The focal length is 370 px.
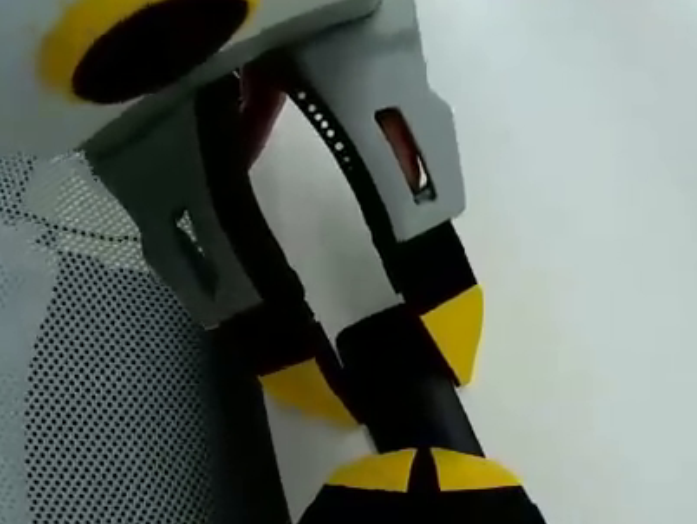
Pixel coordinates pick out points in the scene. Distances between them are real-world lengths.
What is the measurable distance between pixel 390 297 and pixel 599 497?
127 millimetres

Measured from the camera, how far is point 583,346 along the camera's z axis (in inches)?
4.83

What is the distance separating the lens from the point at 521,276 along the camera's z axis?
14.1 centimetres

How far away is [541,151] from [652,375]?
0.388 feet

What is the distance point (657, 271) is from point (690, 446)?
0.08 m

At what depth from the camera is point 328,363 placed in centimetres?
12.6

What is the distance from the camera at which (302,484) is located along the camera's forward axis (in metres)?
0.14

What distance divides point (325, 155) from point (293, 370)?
124 millimetres

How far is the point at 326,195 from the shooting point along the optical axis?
0.19m

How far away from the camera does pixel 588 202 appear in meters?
0.14

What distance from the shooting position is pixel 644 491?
91 millimetres

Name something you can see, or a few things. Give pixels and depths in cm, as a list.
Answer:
- black remote (423, 389): 13.0 cm

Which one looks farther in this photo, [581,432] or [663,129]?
[663,129]

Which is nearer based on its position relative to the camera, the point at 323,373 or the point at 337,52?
the point at 337,52

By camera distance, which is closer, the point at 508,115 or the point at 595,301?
the point at 595,301

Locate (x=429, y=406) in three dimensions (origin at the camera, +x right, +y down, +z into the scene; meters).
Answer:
(0.028, 0.054, 0.126)

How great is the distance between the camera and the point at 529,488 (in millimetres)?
112

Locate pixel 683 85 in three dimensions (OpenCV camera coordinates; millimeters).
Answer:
(201, -120, 137)
